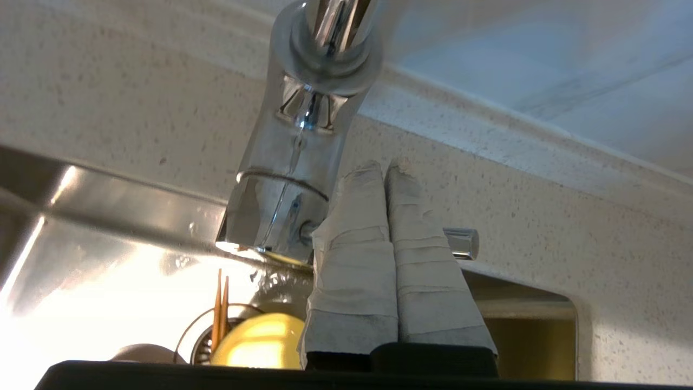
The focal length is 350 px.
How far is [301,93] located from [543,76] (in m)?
0.152

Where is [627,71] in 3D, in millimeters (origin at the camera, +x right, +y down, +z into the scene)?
(152, -68, 189)

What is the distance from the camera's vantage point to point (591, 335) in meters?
0.273

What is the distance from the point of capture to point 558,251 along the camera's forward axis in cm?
28.3

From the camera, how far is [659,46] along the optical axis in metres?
0.172

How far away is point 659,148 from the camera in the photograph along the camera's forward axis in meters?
0.247

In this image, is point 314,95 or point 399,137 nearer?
point 314,95

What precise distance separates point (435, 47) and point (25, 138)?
0.795 ft

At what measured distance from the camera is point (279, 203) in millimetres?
153

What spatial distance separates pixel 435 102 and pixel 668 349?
0.937 feet

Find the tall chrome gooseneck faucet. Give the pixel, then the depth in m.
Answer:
[303, 163], 0.158 m

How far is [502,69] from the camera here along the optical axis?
20.6cm

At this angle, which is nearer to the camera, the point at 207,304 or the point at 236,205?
the point at 236,205

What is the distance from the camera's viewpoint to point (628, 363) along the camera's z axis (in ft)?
0.900

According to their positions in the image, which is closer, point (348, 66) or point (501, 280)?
point (348, 66)

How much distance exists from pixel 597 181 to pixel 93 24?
39.3 cm

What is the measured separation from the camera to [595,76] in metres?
0.197

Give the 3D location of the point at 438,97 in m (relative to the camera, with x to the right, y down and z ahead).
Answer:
(0.060, -0.065, 0.234)
